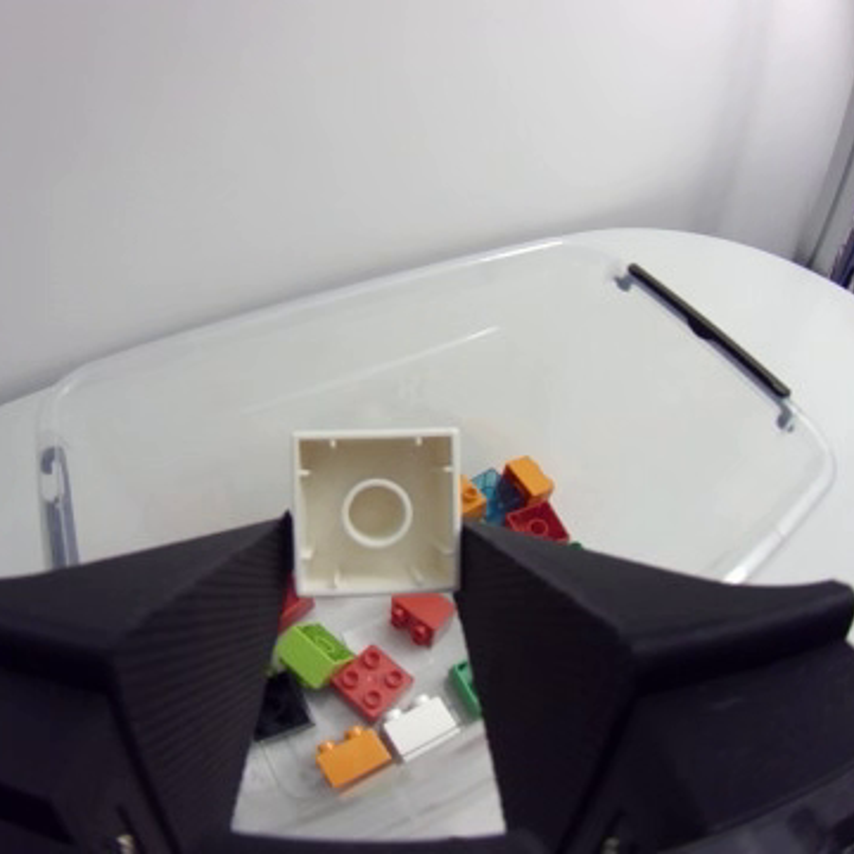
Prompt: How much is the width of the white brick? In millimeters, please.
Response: 31 mm

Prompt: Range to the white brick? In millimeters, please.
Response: 101 mm

